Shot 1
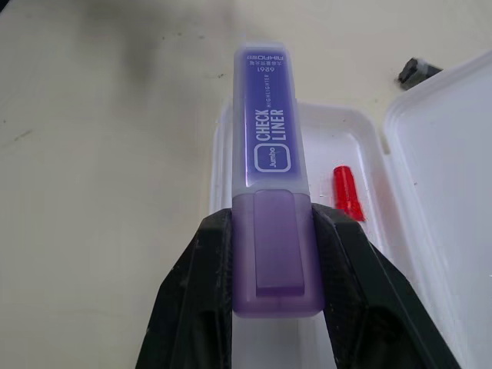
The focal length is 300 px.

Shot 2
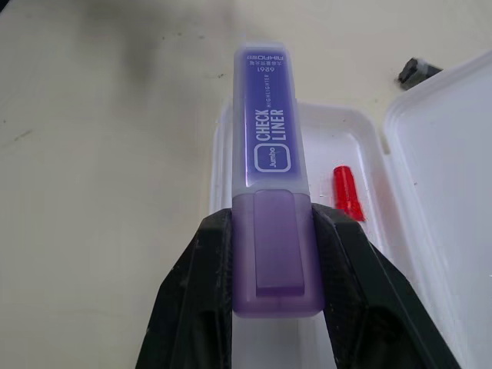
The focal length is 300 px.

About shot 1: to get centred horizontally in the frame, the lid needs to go left.
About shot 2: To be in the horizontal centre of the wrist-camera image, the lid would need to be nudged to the left.
